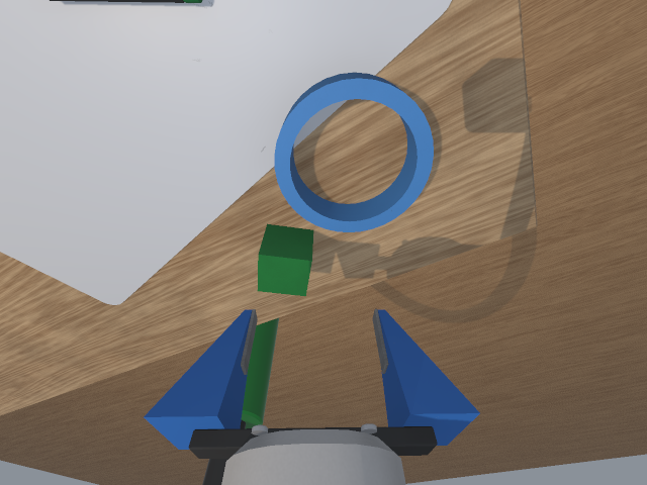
The distance between the lens and the spot at (21, 119) is 172 mm.
The block near (285, 260) has a depth from the camera of 195 mm.
Looking through the camera, the spot at (589, 322) is about 1428 mm away.
